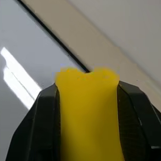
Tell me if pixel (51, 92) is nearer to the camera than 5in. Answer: yes
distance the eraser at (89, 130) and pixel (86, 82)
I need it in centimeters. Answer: roughly 2.2cm
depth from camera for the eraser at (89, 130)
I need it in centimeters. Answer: roughly 8.8cm
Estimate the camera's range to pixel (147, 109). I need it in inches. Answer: roughly 2.9in
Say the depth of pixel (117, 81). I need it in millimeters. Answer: roughly 100mm
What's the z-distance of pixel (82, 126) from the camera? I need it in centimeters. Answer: roughly 8.8cm
